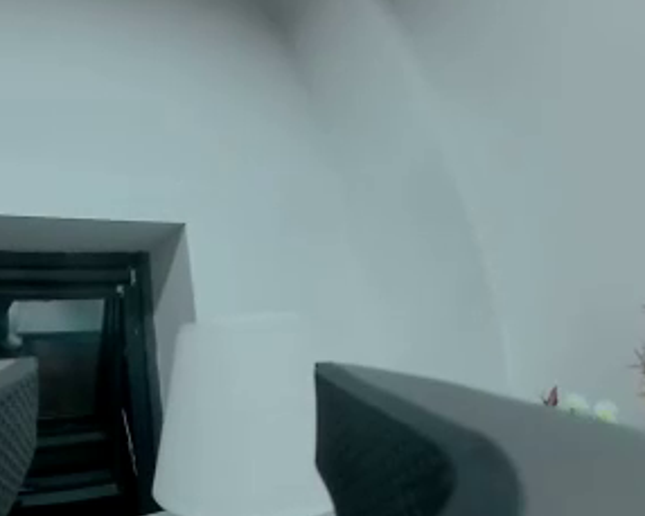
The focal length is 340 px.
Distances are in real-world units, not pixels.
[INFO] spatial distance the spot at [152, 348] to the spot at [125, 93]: 714 millimeters
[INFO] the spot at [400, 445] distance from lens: 66 millimeters
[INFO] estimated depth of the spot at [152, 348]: 854 millimeters
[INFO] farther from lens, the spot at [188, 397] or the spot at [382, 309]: The spot at [382, 309]
